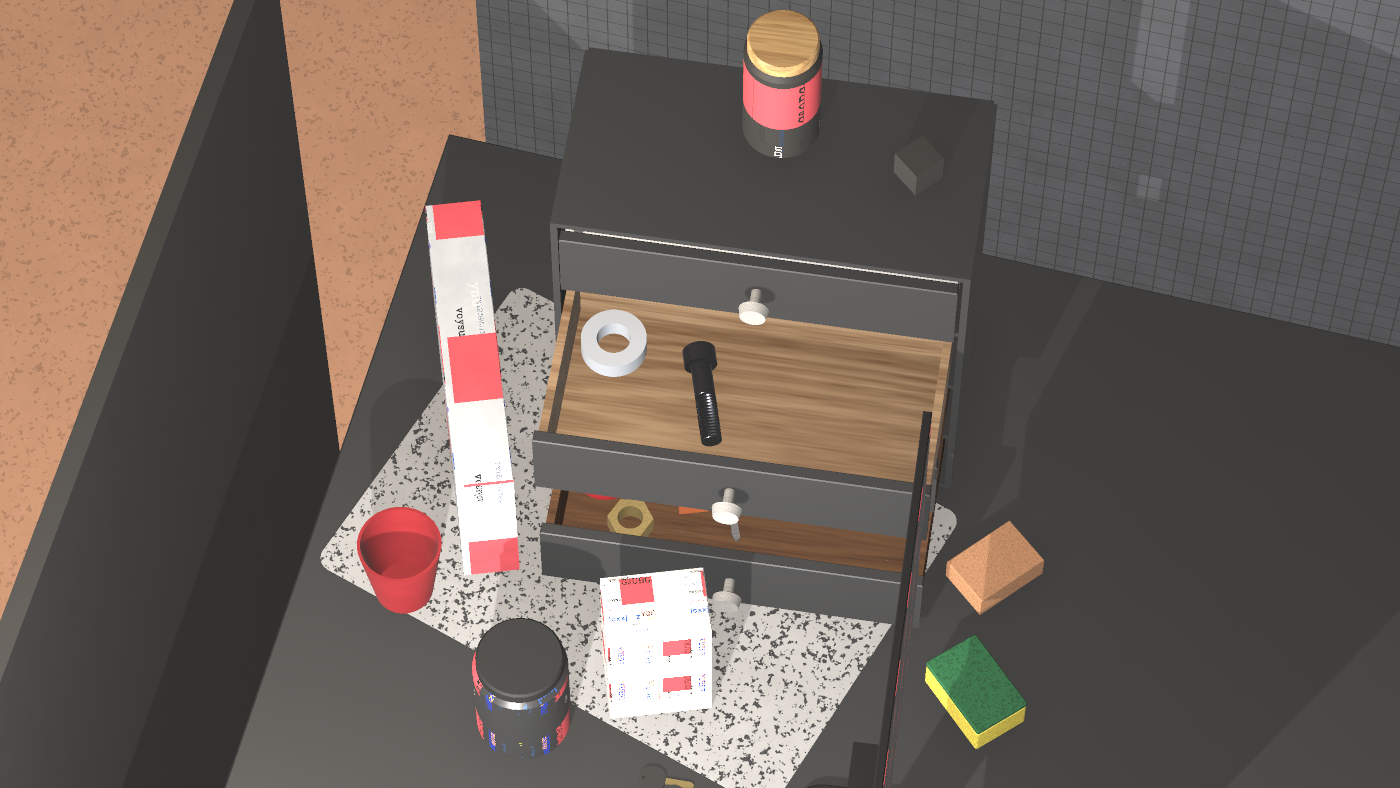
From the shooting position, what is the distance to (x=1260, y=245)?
4.891 metres

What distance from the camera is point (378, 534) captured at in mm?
4547

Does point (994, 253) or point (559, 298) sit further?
point (994, 253)

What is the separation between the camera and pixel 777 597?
4.549 meters

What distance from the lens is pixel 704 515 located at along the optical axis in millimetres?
4616

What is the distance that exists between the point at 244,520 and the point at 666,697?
782mm

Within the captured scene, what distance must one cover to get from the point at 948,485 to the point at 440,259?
0.539 m

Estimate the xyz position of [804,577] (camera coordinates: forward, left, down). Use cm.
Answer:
(450.5, -9.8, 17.2)

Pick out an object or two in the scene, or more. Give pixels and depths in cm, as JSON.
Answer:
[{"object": "box", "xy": [994, 567], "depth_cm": 456.9}, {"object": "sponge", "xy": [975, 691], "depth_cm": 449.3}]

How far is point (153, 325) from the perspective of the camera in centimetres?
452.7

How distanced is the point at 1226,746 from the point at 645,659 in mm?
559

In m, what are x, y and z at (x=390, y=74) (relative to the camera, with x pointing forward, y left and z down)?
(5.871, 0.379, -0.391)

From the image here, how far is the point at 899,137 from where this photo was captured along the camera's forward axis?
437.7cm

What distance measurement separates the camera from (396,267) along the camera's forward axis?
5735 mm

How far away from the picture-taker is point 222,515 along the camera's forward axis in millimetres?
5002

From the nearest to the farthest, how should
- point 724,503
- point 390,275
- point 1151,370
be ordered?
point 724,503
point 1151,370
point 390,275

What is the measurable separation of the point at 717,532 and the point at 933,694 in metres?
0.264

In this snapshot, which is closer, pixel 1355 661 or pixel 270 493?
pixel 1355 661
